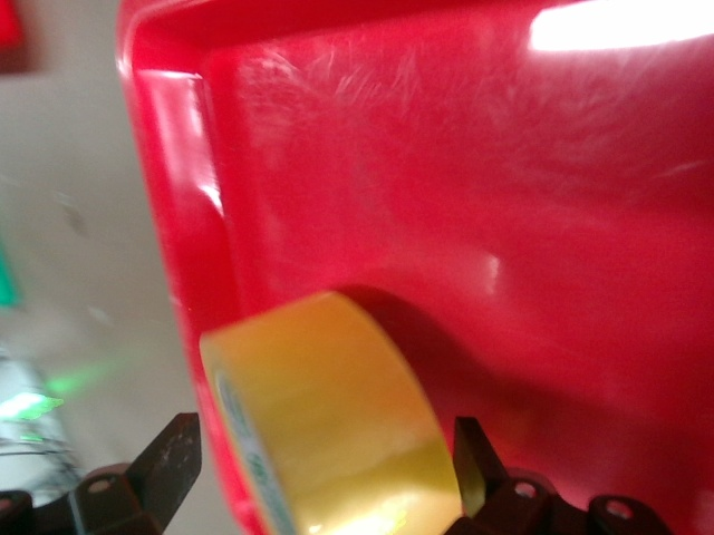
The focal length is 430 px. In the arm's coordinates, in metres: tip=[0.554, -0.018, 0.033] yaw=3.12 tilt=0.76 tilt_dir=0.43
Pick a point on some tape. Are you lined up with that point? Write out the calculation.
Tape: pixel (330, 422)
Where the gripper would land if lowered straight down: (331, 426)
Offset right in the image: about 0.022 m
Offset up in the image: about 0.031 m
Image right, in the arm's axes = (cos(yaw), sin(yaw)) = (cos(3.12), sin(3.12)) = (-1.000, 0.022)
Image up, in the arm's axes = (-sin(yaw), cos(yaw)) = (-0.022, -1.000)
Move = offset right * image right + offset up * image up = 0.022 * (-1.000, 0.022) + 0.031 * (-0.022, -1.000) = (-0.023, -0.031) m
Target = tip + move = (0.554, -0.018) + (-0.023, -0.031) = (0.531, -0.049) m
Length of the move = sqrt((-0.023)^2 + (-0.031)^2) = 0.039 m
Lined up (within 0.02 m)? 0.039 >= 0.02, so no
